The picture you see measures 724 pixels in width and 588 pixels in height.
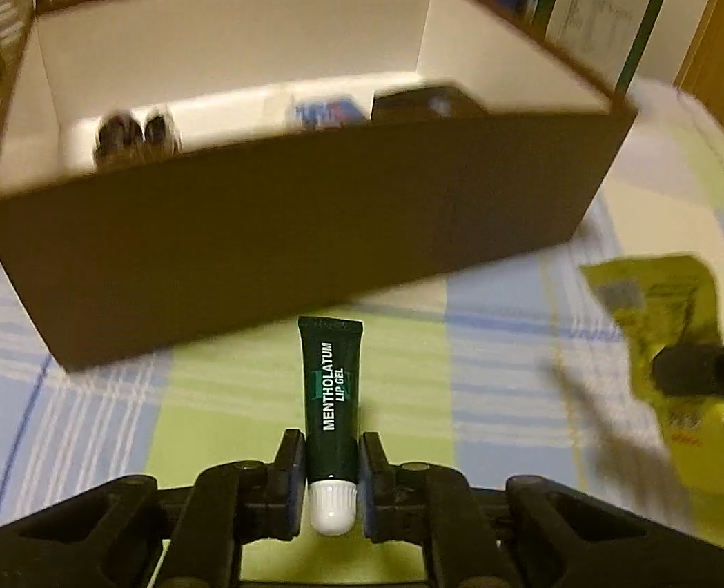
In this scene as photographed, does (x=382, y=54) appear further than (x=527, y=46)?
Yes

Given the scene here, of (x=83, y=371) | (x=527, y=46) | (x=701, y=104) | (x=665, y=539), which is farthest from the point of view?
(x=701, y=104)

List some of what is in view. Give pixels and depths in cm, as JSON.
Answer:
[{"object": "brown box", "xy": [312, 237], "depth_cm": 23.1}, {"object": "checked tablecloth", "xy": [99, 430], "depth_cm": 21.6}]

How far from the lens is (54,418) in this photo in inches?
8.43

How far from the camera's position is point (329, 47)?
0.407m

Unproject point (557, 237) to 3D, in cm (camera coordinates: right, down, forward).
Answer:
(13.1, -3.9, 32.8)

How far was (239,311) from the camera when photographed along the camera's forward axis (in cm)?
25.1

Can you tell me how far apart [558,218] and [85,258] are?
26.9cm

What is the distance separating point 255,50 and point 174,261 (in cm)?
25.5

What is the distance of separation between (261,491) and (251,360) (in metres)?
0.160

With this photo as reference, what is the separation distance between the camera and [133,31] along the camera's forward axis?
12.66 inches

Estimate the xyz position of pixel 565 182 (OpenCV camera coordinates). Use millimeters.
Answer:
(120, -66, 281)

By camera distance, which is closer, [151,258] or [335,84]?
[151,258]

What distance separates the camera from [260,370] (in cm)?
25.2

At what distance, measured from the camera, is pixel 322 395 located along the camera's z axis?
0.142 m

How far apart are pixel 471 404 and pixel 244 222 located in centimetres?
14.3

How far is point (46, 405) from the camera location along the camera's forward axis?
21.8cm

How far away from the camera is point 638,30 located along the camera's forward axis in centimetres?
39.1
